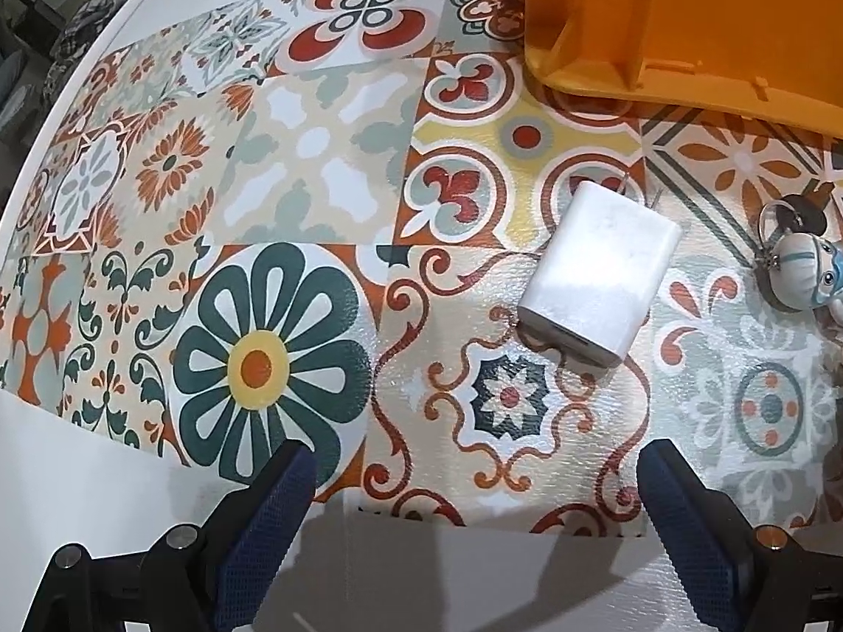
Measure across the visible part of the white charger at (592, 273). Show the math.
Real size ≈ 3.5 cm
Opposite edges: (545, 250), (651, 303)
Size in pixels = √((651 − 545)² + (303 − 250)²) = 119 px
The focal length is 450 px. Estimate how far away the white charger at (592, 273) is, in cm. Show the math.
Distance = focal length × real size / size in pixels = 450 × 3.5 / 119 = 13.2 cm
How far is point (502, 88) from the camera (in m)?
0.177
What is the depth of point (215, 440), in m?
0.150
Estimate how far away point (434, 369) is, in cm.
14.8
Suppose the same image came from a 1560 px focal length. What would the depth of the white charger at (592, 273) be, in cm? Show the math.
Distance = focal length × real size / size in pixels = 1560 × 3.5 / 119 = 45.9 cm
